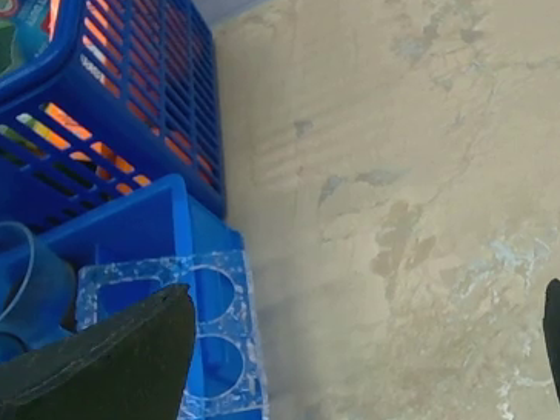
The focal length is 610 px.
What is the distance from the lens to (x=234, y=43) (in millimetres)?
606

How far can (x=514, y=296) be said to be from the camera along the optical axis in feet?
1.158

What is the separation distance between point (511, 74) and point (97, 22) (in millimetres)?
284

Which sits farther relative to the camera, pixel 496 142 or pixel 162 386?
pixel 496 142

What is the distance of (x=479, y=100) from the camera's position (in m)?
0.434

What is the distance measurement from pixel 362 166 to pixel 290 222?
69mm

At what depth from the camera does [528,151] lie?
0.394 m

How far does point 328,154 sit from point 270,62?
136 mm

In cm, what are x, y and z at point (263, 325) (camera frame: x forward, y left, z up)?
(43.4, 1.1, -8.2)

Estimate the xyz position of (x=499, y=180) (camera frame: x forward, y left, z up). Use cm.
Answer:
(39.5, -14.8, 2.0)

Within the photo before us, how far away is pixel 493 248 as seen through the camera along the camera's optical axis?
0.374m

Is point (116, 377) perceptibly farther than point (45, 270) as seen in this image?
No

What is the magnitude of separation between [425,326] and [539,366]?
7.4 cm

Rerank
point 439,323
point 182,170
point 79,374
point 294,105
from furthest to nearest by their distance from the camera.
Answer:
point 294,105 → point 182,170 → point 439,323 → point 79,374

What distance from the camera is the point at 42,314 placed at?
1.346 ft

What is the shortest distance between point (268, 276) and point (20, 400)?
1.220 feet

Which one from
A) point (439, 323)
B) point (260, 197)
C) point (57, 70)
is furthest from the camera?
point (260, 197)

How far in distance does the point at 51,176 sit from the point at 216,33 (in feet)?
0.915

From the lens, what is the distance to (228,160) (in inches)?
20.91

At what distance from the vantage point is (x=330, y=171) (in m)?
0.471

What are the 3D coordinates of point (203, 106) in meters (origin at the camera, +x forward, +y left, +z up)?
(0.527, 0.062, 0.087)

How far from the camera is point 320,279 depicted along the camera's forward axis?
429 millimetres

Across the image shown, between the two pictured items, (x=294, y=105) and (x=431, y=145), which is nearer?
(x=431, y=145)
